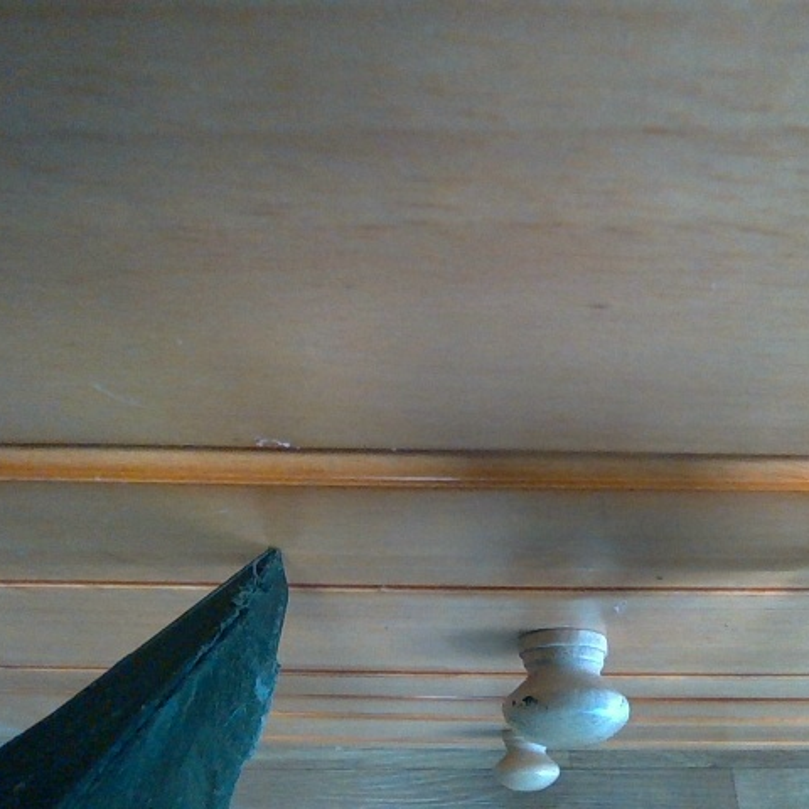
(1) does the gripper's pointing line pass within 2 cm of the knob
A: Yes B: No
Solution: B
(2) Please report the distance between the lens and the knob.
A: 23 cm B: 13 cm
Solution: B
